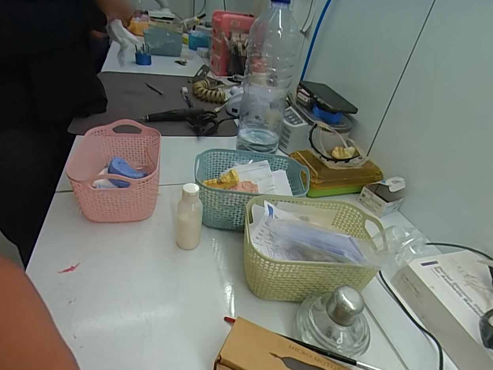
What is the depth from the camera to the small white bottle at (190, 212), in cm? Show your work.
Edges: (192, 182), (186, 250)
Actual size across the line of sight ≈ 9.1 cm
Size in pixels = √((192 - 186)² + (250 - 182)²) = 68 px
Focal length ≈ 290 px
Depth = focal length · actual size / size in pixels = 290 · 9.1 / 68 = 38.8 cm
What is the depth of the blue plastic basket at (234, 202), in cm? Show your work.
Edges: (194, 181), (309, 181)
Actual size across the line of sight ≈ 18.8 cm
Size in pixels = 309 - 194 = 115 px
Depth = focal length · actual size / size in pixels = 290 · 18.8 / 115 = 47.4 cm
